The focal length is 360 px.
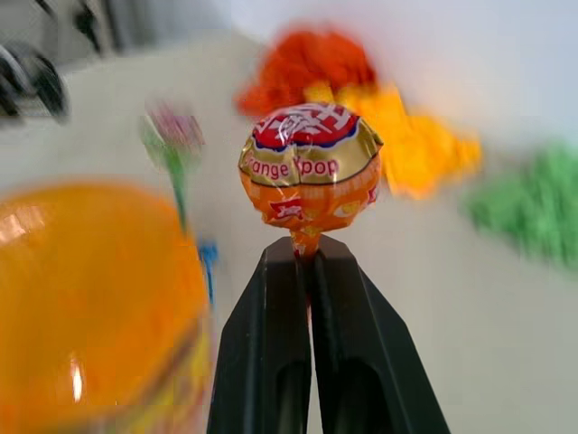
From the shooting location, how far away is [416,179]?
53.2 cm

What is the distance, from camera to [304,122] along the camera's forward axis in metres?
0.080

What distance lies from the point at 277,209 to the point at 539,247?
0.515 meters

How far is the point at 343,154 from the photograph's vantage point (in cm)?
7.5

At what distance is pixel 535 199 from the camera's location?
18.87 inches

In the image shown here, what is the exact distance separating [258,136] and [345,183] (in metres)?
0.023

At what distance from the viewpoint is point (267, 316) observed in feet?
0.208

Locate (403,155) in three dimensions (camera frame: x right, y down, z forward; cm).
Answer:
(18.7, -9.5, 54.8)

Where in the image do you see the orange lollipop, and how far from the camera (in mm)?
(309, 173), 74 mm

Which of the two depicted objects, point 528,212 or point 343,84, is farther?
point 343,84

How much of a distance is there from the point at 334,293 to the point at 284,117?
41 mm

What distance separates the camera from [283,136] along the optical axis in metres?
0.078

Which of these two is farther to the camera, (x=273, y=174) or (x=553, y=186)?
(x=553, y=186)

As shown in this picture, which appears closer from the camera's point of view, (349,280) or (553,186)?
(349,280)

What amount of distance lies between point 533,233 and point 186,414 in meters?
0.477

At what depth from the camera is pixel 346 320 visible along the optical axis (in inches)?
2.51

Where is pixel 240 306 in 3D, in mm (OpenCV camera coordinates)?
(-8, 17, 70)

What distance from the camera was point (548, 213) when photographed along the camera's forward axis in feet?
1.532
